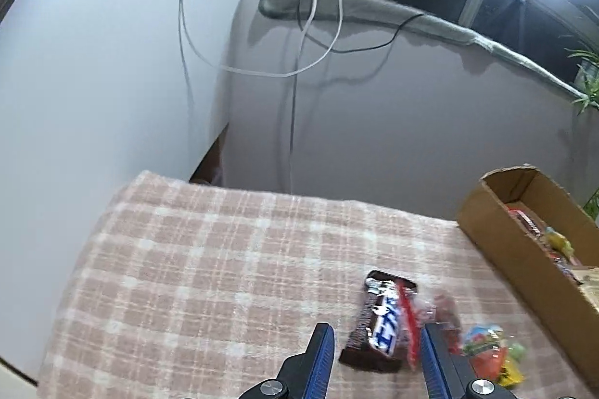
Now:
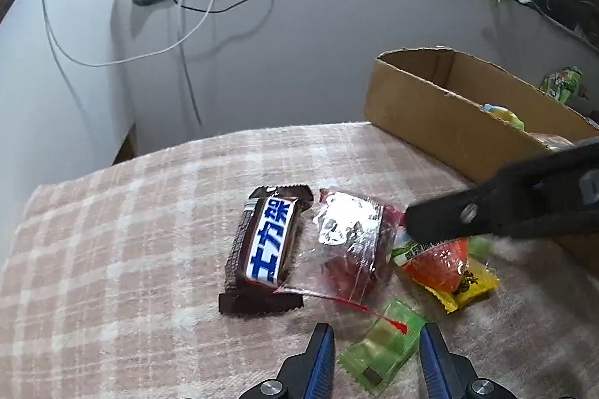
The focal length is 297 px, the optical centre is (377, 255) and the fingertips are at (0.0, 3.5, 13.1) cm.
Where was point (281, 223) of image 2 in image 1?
[398, 311]
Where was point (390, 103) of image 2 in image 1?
[480, 219]
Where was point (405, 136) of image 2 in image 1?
[483, 247]
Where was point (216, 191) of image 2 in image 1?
[340, 260]
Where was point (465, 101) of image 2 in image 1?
[537, 243]
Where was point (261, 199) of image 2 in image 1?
[383, 284]
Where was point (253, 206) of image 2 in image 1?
[377, 289]
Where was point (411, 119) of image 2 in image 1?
[493, 239]
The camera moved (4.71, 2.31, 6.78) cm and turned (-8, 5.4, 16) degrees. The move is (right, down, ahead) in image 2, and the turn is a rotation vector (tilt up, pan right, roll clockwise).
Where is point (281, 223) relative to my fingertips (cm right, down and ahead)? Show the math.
Same point in image 1: (398, 311)
Lens distortion: small
With the camera's turn undone = (398, 311) rotated by (8, -5.4, -16) degrees = (379, 265)
Disparity in x = 379 - 281 = 98 px
Pixels from centre = 379 - 377 = 2 px
Depth = (focal length * move right - pixels from centre * move ahead) / disparity = (297 * 4.71 - 2 * 6.78) / 98 = (1398.87 - 13.56) / 98 = 1385.31 / 98 = 14.1 cm
Right of the camera ~ -4.8 cm
Down from the camera ~ -1.6 cm
From the fingertips = (right, down, depth) - fingertips = (-4.8, -1.6, 14.1) - (0.0, 3.5, 13.1) = (-4.8, -5.1, 1.0) cm
Between the fingers? no
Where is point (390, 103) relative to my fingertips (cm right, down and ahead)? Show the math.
Same point in image 1: (480, 219)
Lens distortion: too large to triangulate
Depth ~ 21.3 cm
Right of the camera ~ 1.1 cm
Down from the camera ~ -12.0 cm
From the fingertips = (right, down, depth) - fingertips = (1.1, -12.0, 21.3) - (0.0, 3.5, 13.1) = (1.1, -15.5, 8.2) cm
Between the fingers? no
